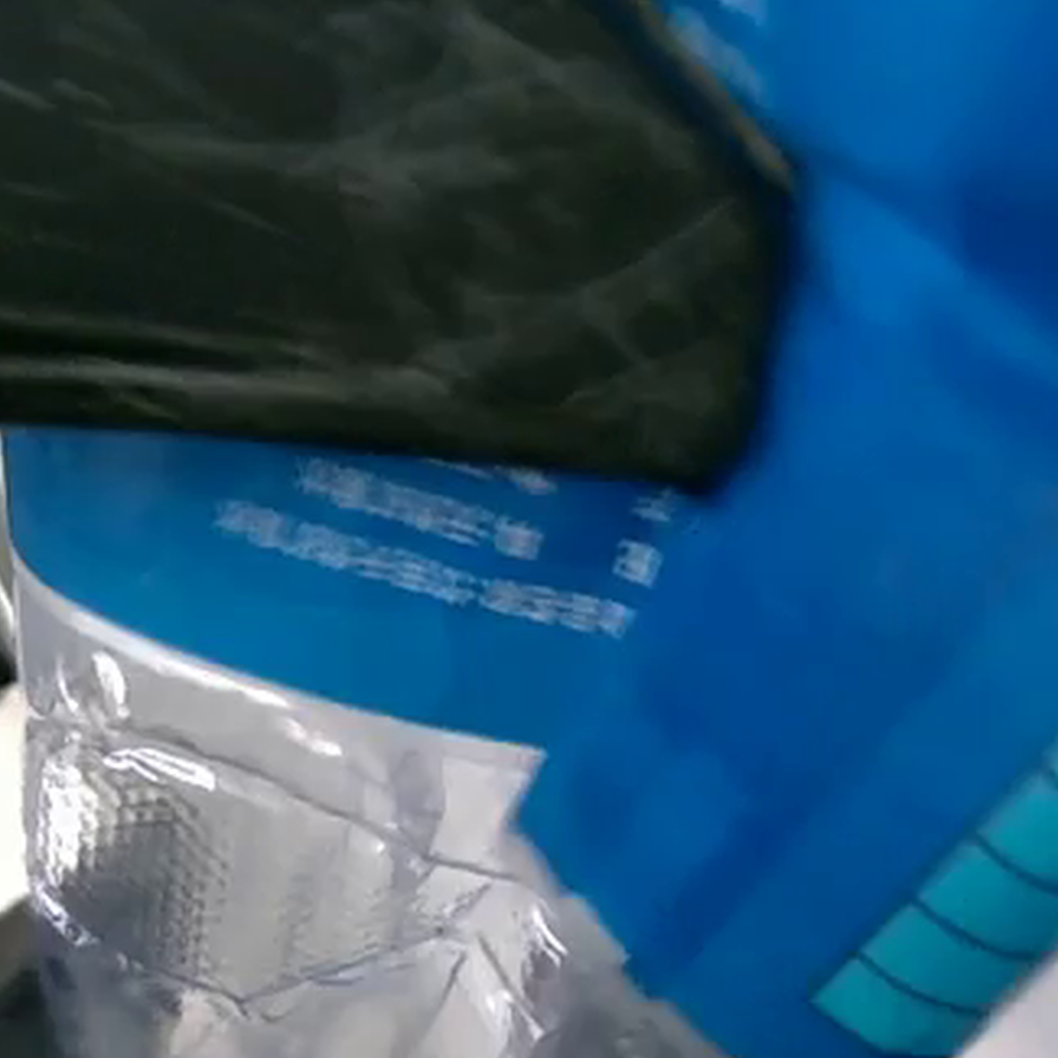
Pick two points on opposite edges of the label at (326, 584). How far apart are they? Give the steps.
Real span ≈ 3.6 cm
Opposite edges: (18, 549), (630, 619)
Apparent span = √((630 − 18)² + (619 − 549)²) = 616 px
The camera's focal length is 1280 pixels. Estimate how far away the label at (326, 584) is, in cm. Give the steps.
Distance from the camera = focal length × real span / apparent span = 1280 × 3.6 / 616 = 7.5 cm
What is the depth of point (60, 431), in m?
0.071
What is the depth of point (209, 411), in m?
0.063
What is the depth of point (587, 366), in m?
0.059
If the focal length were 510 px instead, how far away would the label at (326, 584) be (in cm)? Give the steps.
Distance from the camera = focal length × real span / apparent span = 510 × 3.6 / 616 = 3.0 cm
